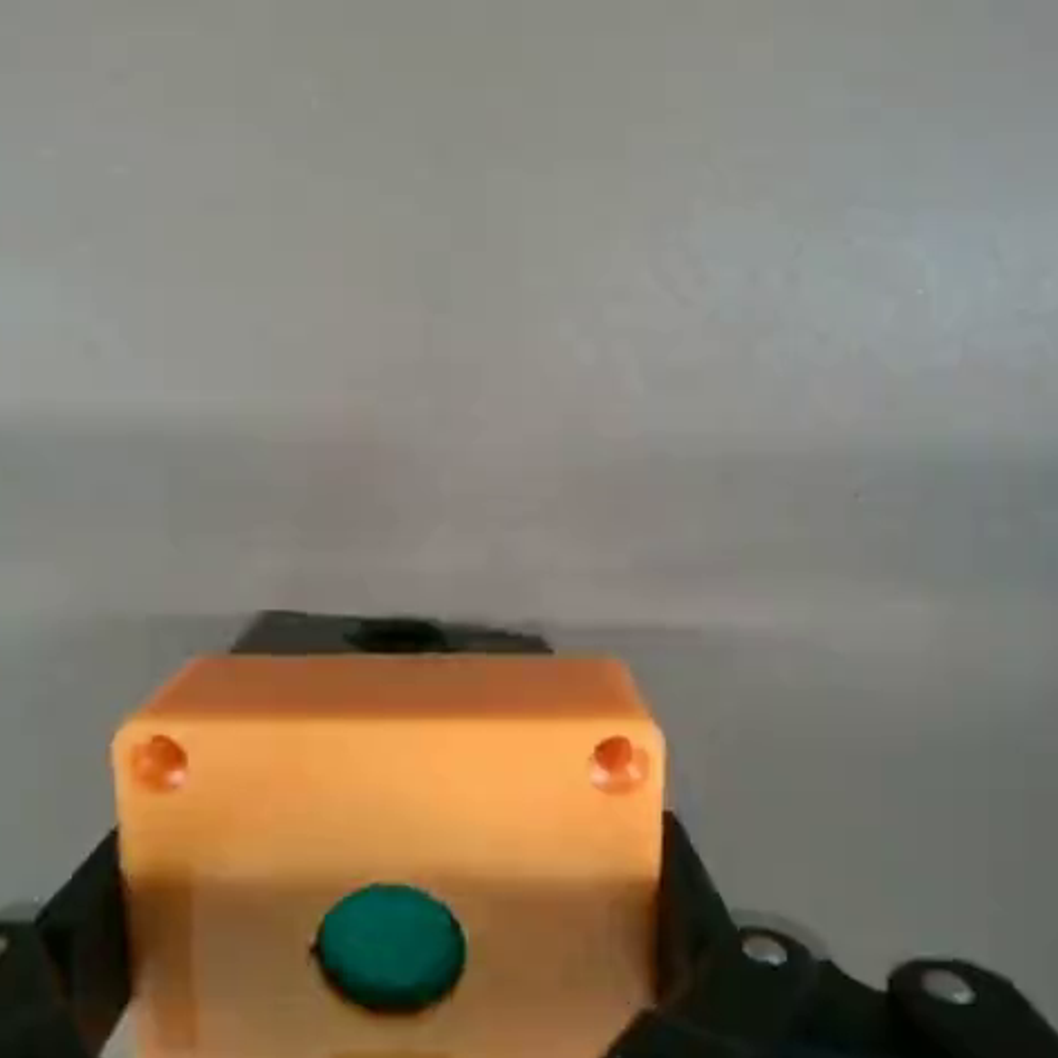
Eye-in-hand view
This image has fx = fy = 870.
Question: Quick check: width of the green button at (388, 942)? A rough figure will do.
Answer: 0.02 m

